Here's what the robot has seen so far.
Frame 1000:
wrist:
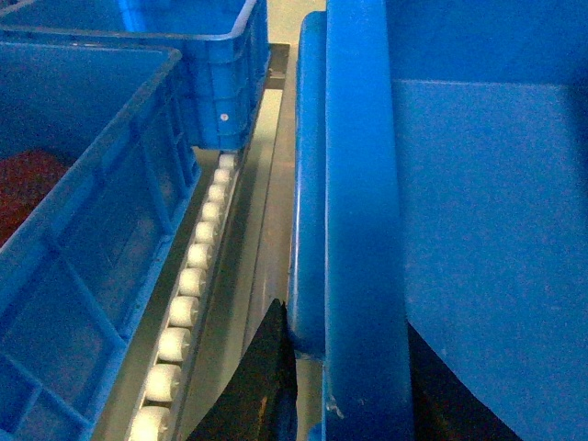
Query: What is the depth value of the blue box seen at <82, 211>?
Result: About 0.26 meters.
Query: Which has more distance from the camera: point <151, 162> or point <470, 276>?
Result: point <151, 162>
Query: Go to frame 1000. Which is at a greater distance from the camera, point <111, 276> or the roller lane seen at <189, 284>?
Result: The roller lane seen at <189, 284>, I'd say.
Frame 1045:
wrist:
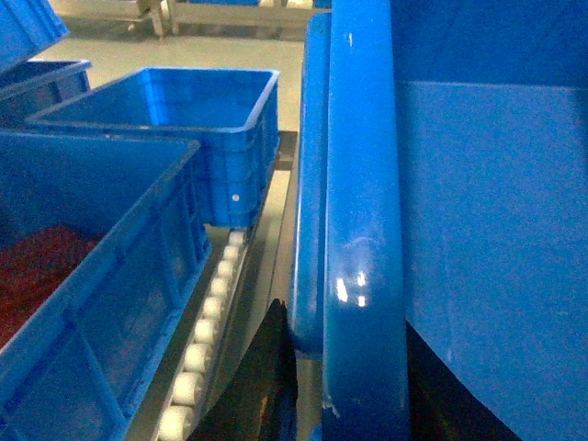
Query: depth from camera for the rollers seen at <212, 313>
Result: Approximately 0.46 meters.
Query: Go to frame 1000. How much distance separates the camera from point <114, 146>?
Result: Close to 0.30 meters.
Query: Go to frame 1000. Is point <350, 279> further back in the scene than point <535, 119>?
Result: no
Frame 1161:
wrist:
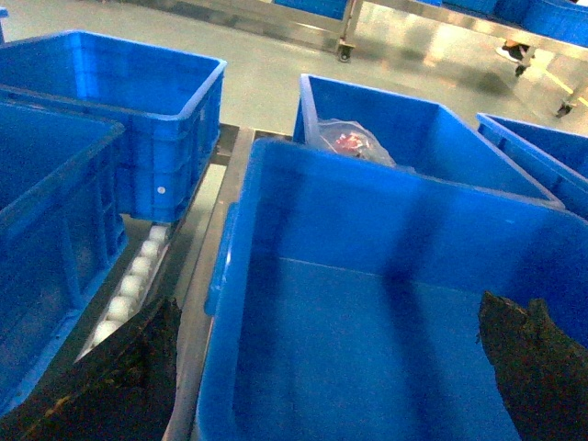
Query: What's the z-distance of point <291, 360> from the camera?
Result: Around 0.39 meters.
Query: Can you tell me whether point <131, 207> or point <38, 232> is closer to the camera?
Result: Point <38, 232> is closest.
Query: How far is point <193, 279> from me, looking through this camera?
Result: It's about 0.47 meters away.
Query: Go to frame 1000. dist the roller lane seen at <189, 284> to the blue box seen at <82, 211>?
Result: It's about 0.16 meters.
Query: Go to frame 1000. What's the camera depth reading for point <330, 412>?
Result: Depth: 0.06 meters.
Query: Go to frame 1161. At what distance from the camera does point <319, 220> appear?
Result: 0.48 meters, roughly.
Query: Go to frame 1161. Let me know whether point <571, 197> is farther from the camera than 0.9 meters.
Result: no
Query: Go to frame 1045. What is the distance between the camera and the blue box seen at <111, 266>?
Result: I'd say 0.30 meters.
